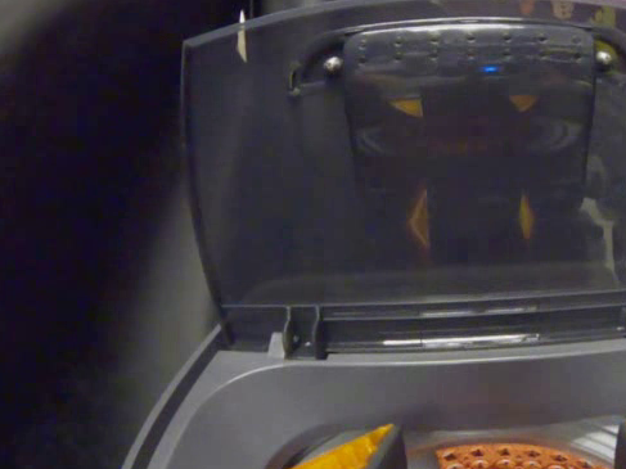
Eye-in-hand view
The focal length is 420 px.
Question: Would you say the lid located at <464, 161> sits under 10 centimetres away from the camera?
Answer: No.

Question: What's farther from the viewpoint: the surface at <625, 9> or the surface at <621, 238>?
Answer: The surface at <621, 238>.

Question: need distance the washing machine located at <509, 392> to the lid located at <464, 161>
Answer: roughly 16 centimetres

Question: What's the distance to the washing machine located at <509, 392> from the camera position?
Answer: Roughly 22 centimetres.

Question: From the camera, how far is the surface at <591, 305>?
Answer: Approximately 23 centimetres.

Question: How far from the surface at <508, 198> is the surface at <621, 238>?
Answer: About 8 centimetres, straight-line.

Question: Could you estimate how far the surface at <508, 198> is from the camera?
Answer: 23 centimetres from the camera.

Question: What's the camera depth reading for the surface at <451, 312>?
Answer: The depth is 26 centimetres.

